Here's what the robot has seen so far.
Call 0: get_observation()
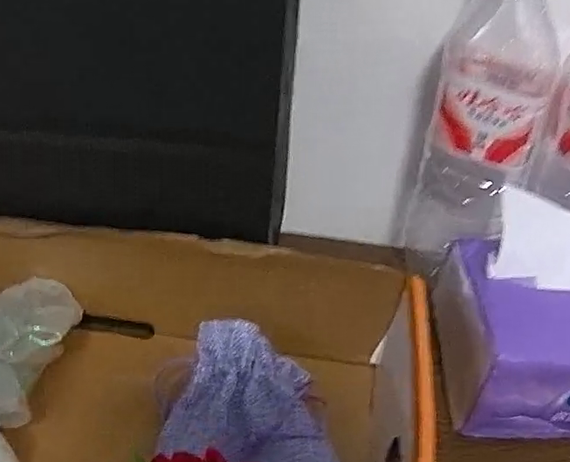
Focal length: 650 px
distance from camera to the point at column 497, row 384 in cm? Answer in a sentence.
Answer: The distance from the camera to the point at column 497, row 384 is 29.8 cm.
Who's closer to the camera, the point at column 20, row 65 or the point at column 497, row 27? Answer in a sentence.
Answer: Between the point at column 497, row 27 and the point at column 20, row 65, the nearer to the camera turns out to be the point at column 20, row 65.
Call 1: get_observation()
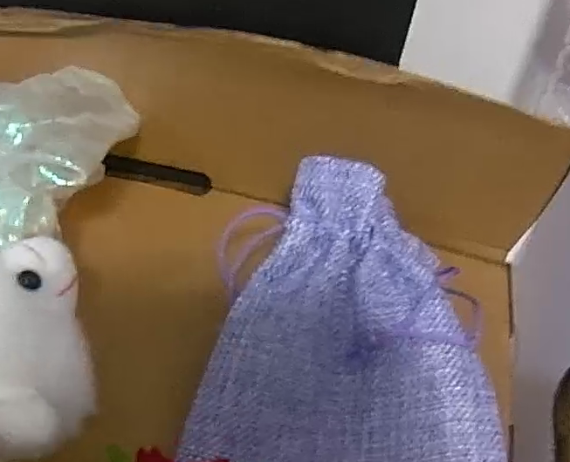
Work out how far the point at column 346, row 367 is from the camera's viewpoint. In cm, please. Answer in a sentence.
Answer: The point at column 346, row 367 lies at roughly 18.7 cm from the camera.
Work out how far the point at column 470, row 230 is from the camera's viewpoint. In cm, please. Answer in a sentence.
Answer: The photo places the point at column 470, row 230 at a depth of 25.4 cm.
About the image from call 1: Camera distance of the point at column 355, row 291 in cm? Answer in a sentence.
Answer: The distance from the camera to the point at column 355, row 291 is 20.1 cm.
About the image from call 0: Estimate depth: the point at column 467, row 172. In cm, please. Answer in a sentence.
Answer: The point at column 467, row 172 appears at a camera distance of 36.0 cm.
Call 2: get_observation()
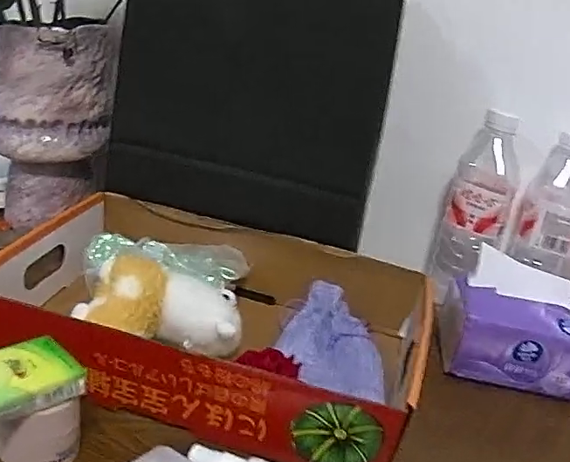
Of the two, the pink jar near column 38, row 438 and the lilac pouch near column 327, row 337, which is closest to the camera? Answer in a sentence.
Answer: Weighing the pink jar near column 38, row 438 against the lilac pouch near column 327, row 337 for camera distance, the nearer is the pink jar.
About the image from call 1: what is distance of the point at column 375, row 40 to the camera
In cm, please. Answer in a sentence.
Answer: The point at column 375, row 40 is at a depth of 21.6 cm.
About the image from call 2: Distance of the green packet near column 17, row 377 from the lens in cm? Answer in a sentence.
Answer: Seen from the camera, the green packet near column 17, row 377 lies at a depth of 34.4 cm.
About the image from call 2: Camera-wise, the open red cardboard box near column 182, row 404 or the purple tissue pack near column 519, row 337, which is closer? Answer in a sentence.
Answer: Of the open red cardboard box near column 182, row 404 and the purple tissue pack near column 519, row 337, nearest the camera position is the open red cardboard box.
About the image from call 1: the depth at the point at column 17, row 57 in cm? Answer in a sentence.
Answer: The point at column 17, row 57 has a depth from the camera of 23.6 cm.
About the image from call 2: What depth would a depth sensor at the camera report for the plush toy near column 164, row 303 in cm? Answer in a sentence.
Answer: The plush toy near column 164, row 303 appears at a camera distance of 48.8 cm.
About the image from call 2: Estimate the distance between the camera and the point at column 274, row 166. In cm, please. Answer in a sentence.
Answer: From the lens, the point at column 274, row 166 is about 59.6 cm away.
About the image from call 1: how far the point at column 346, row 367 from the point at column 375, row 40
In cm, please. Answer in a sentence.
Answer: The point at column 375, row 40 lies at a distance from the point at column 346, row 367 of about 11.0 cm.
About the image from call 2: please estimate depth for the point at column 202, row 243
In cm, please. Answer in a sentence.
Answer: From the look of it, the point at column 202, row 243 is 62.9 cm from the camera.
